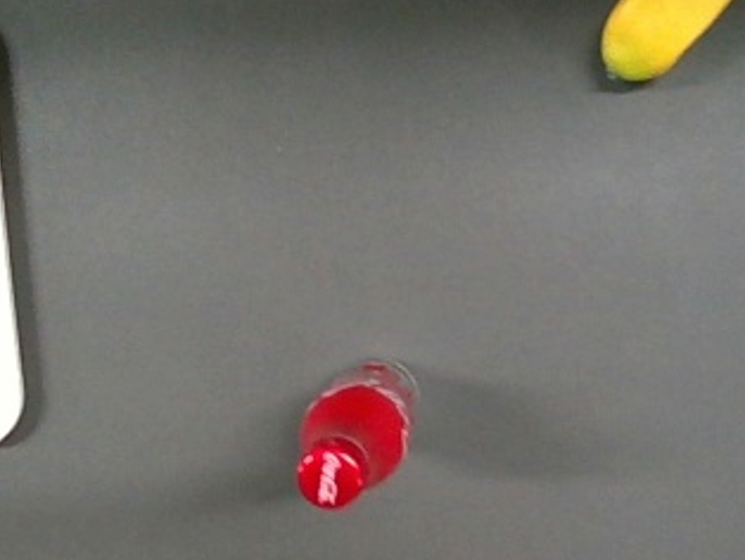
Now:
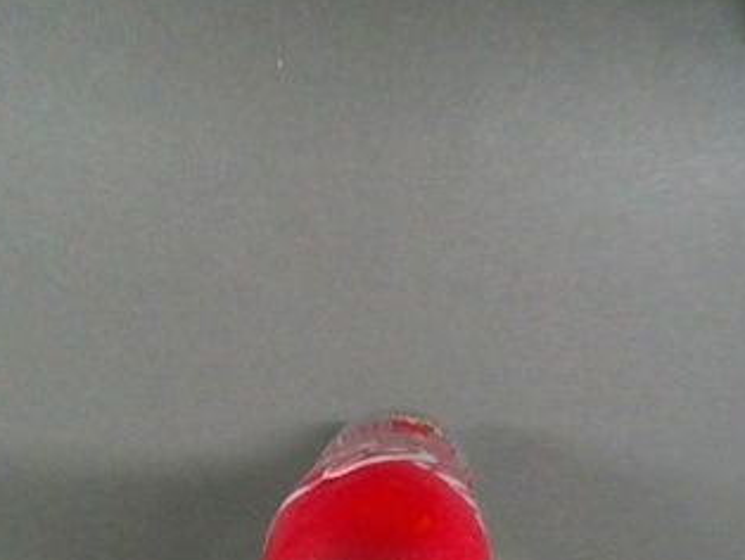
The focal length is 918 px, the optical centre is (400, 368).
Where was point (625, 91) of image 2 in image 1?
[511, 136]
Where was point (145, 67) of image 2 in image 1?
[192, 163]
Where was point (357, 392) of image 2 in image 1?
[356, 361]
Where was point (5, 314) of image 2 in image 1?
[122, 335]
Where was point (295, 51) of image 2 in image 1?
[287, 139]
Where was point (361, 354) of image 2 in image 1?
[356, 335]
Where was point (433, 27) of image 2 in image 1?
[376, 111]
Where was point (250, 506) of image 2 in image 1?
[295, 444]
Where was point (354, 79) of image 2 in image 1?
[329, 153]
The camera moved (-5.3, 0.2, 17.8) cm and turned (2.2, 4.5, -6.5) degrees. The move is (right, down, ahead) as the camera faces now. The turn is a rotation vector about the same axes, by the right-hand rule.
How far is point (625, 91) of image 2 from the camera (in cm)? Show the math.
Same point in image 1: (511, 136)
Lens distortion: small
With the camera's turn undone = (511, 136) rotated by (-2.2, -4.5, 6.5) degrees = (461, 184)
Shift in x = 461 - 625 = -164 px
Pixels from centre = 461 - 400 = 61 px
Depth = (focal length * move right - pixels from centre * move ahead) / shift = (918 * (-5.3) - 61 * 17.8) / (-164) = (-4865.4 - 1085.8) / (-164) = -5951.2 / (-164) = 36.3 cm
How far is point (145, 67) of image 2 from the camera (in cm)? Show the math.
Same point in image 1: (192, 163)
Lens distortion: small
With the camera's turn undone = (192, 163) rotated by (-2.2, -4.5, 6.5) degrees = (140, 169)
Shift in y = 169 - 67 = 102 px
Pixels from centre = 169 - 368 = -199 px
Depth = (focal length * move down - pixels from centre * move ahead) / shift = (918 * 0.2 - (-199) * 17.8) / 102 = (183.6 - (-3542.2)) / 102 = 3725.8 / 102 = 36.5 cm
